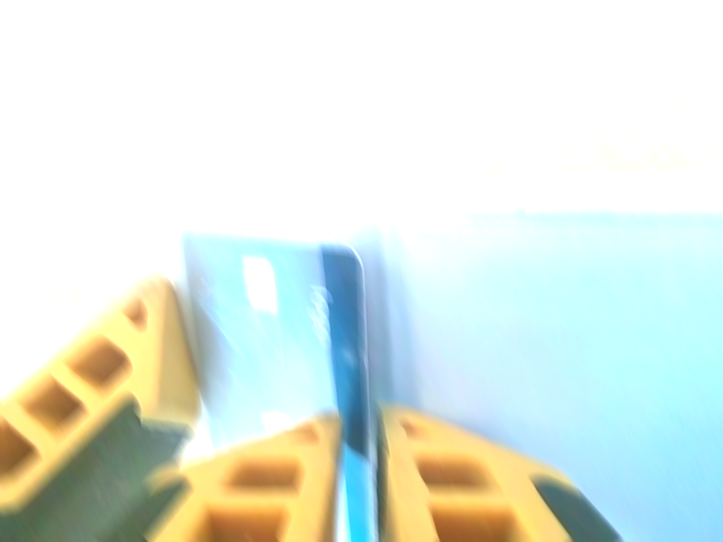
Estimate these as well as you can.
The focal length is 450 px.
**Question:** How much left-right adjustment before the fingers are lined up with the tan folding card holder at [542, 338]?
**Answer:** Right by 3.2 cm

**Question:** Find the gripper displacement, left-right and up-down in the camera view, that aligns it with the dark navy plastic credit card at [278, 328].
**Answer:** Left by 2.0 cm and up by 1.2 cm

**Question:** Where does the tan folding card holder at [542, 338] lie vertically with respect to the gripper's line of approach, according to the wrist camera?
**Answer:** Up by 2.6 cm

